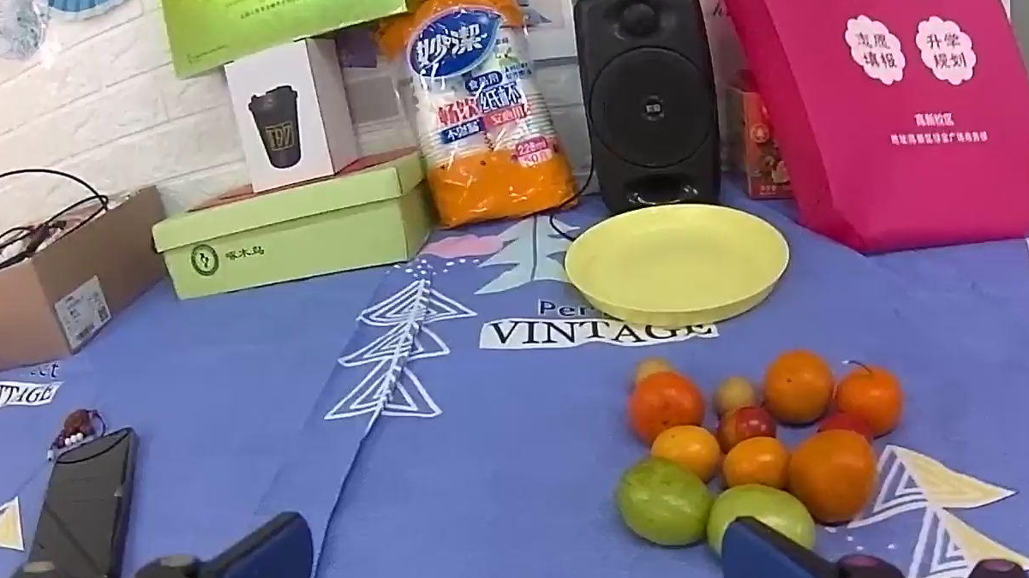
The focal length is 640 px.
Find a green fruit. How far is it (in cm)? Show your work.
Location: (660, 498)
Opposite edges: (645, 539), (681, 467)
Apparent size = √((681 − 645)² + (539 − 467)²) = 80 px
Real size ≈ 4.1 cm
Distance from the camera = focal length × real size / apparent size = 640 × 4.1 / 80 = 32.8 cm
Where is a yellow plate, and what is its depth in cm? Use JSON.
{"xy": [679, 263], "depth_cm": 58.6}
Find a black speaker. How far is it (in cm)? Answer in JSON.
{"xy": [641, 35], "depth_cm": 61.0}
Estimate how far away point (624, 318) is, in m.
0.523
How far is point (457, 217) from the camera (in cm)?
74.7
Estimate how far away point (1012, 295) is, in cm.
47.7
